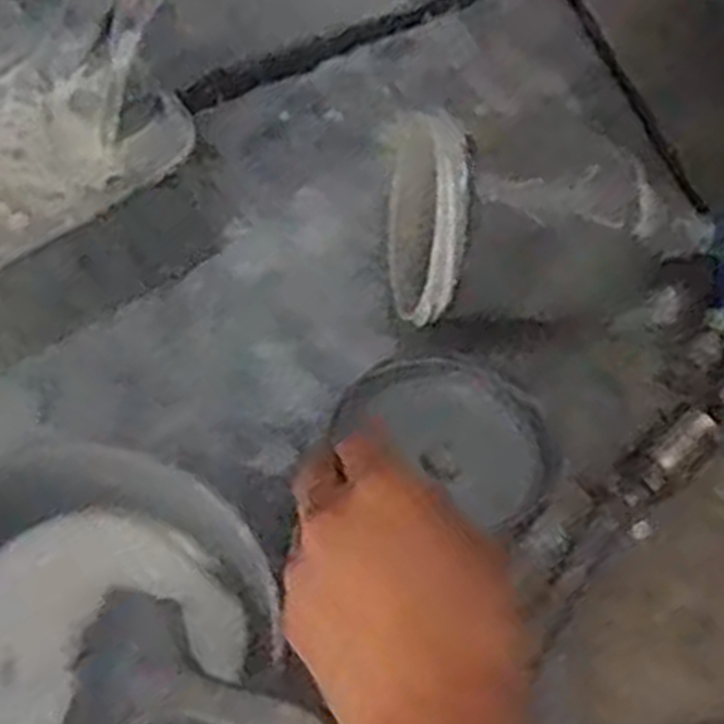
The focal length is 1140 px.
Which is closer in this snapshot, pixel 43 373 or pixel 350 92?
pixel 43 373

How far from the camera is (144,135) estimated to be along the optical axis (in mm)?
510

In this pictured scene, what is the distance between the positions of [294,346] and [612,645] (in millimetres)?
208

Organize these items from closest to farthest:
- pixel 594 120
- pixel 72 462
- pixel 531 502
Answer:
pixel 72 462
pixel 531 502
pixel 594 120

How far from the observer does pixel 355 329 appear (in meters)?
0.575

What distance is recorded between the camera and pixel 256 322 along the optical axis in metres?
0.576

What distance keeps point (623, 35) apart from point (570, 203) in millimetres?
193

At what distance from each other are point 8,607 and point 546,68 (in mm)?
396

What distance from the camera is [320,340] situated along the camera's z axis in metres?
0.573

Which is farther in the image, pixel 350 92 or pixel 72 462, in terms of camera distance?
pixel 350 92

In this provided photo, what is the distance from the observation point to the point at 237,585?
19.55 inches

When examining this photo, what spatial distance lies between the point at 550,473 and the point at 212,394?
167mm

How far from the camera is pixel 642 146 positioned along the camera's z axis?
619 millimetres

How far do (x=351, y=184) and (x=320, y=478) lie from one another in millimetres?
230

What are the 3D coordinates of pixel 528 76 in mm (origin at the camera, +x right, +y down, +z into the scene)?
(90, -156, 628)

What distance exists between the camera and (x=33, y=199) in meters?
0.494

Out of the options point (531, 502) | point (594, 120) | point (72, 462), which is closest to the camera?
point (72, 462)

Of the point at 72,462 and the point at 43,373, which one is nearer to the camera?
the point at 72,462

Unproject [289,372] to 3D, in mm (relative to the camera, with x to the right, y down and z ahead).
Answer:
(-36, 5, 565)

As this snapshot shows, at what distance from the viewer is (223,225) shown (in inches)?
23.20

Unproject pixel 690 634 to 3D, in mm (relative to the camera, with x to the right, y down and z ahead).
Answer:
(152, 127, 533)

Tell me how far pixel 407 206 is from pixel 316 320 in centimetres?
7.2

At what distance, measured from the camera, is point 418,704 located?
338 mm
